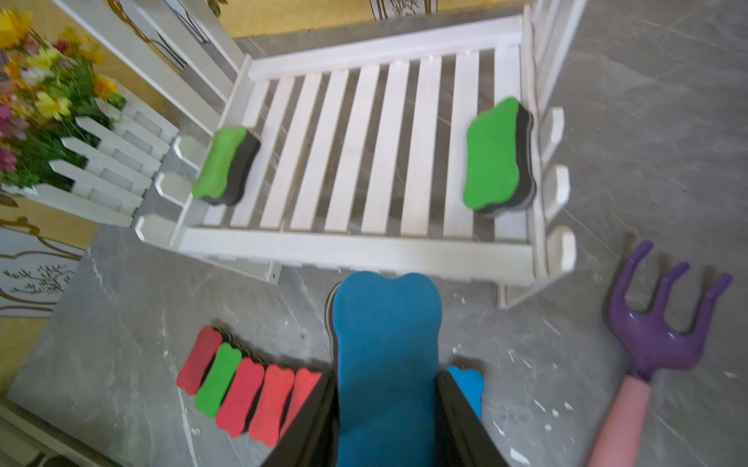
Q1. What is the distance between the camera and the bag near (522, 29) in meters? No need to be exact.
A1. Not visible.

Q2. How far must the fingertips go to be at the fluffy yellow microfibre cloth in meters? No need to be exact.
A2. Not found.

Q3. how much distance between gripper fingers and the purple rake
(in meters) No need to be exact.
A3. 0.29

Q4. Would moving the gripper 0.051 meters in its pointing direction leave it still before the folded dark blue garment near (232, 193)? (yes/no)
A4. No folded dark blue garment in view.

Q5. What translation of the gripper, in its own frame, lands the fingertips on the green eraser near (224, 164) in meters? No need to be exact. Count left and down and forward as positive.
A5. [0.14, -0.04, 0.17]

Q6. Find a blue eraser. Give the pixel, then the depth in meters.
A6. (386, 364), 0.09 meters

